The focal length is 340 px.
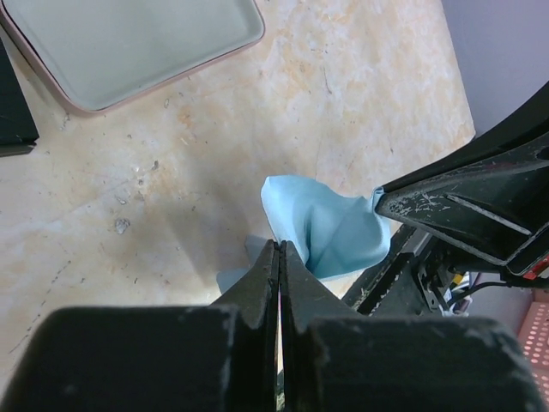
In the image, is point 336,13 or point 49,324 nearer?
point 49,324

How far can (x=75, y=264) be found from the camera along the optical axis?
0.592 ft

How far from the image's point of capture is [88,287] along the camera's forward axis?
184 mm

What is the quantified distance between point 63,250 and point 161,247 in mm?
54

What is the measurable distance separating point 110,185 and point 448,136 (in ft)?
1.605

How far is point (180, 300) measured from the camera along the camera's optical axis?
218 millimetres

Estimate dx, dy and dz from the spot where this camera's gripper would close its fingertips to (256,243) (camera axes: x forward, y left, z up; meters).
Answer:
(0.112, 0.018, -0.009)

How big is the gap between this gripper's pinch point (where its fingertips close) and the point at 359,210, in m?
0.057

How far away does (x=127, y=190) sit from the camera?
201mm

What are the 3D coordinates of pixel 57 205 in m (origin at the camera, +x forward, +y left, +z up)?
(0.177, 0.118, 0.001)

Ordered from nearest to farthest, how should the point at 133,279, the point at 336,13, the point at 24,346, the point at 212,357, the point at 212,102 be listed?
the point at 212,357, the point at 24,346, the point at 133,279, the point at 212,102, the point at 336,13

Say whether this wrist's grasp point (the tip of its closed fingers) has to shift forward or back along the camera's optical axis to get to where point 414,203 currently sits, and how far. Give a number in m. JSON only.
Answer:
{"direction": "forward", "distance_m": 0.026}

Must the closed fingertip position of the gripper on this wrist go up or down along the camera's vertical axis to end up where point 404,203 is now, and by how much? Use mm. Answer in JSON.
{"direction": "up", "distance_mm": 21}

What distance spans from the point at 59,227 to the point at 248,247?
124 millimetres

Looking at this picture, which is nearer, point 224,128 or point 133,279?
point 133,279

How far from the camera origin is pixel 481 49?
58.4 cm

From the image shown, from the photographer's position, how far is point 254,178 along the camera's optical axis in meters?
0.264

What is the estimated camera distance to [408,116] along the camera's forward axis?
17.09 inches

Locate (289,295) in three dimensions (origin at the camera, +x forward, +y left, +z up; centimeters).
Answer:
(8.7, -0.3, -2.3)

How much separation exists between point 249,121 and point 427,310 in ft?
1.078

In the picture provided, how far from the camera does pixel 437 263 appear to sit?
435 millimetres

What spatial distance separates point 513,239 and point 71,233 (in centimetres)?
23.9

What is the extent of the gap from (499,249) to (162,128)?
214mm

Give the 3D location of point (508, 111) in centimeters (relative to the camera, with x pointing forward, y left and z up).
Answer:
(60.3, -41.8, 17.4)

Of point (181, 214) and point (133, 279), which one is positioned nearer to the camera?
point (133, 279)

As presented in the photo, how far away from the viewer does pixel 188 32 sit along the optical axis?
0.233 m

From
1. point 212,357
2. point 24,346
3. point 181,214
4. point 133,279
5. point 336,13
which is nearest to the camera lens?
point 212,357
